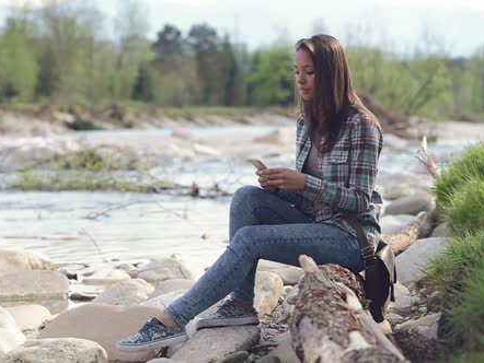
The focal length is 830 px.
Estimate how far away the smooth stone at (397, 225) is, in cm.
711.3
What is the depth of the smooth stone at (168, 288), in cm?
475.2
